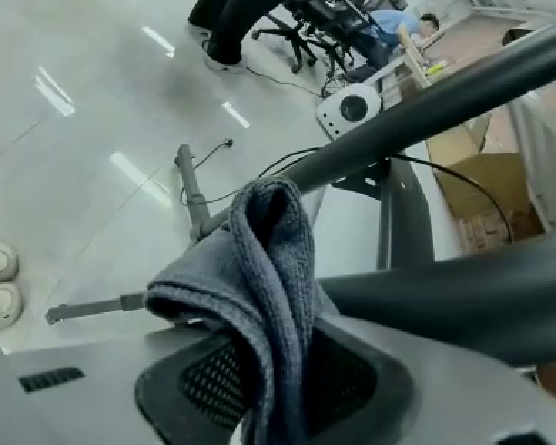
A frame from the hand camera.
What's the depth of the surface at (x=107, y=321) in this frame?
Answer: 45.2 centimeters
What's the depth of the surface at (x=275, y=167) in this frame?
Answer: 101.4 centimeters
What's the depth of the surface at (x=304, y=353) in this frame?
Answer: 8.7 centimeters
What's the depth of the surface at (x=412, y=82) in this frame?
Answer: 242.1 centimeters
What's the depth of the surface at (x=321, y=174) in this frame?
Answer: 28.5 centimeters
